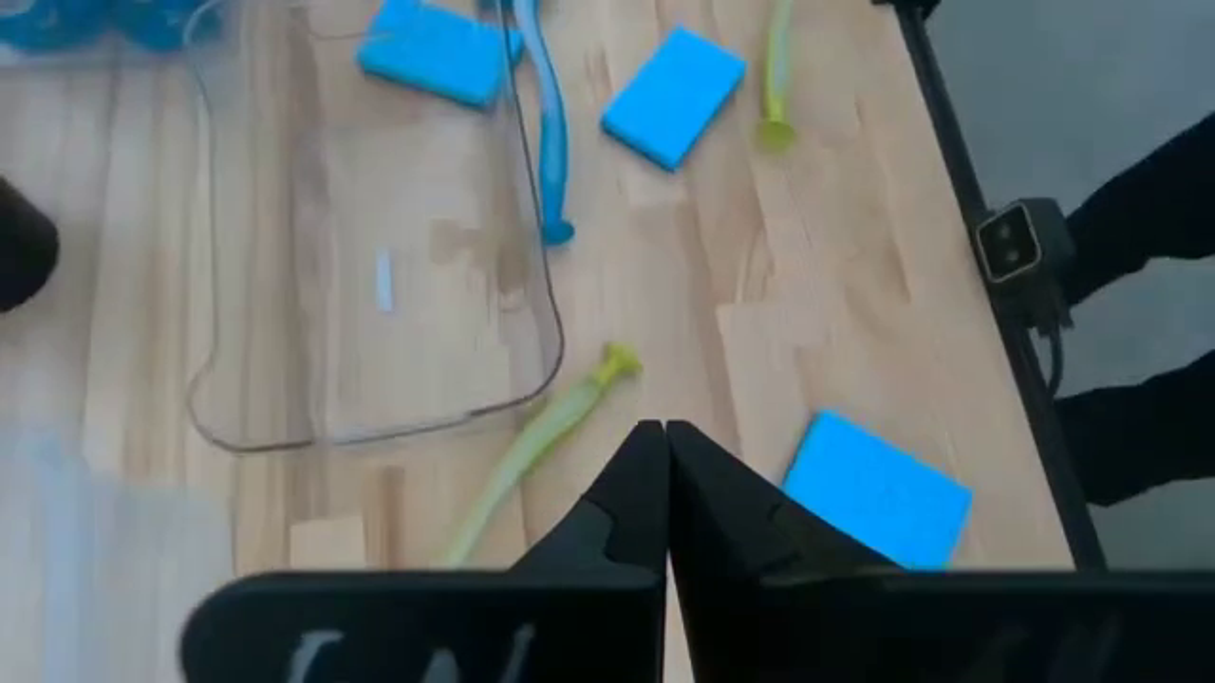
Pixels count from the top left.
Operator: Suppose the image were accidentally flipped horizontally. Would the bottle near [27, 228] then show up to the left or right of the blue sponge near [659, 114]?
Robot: right
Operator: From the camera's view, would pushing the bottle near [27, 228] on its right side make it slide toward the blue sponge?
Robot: no
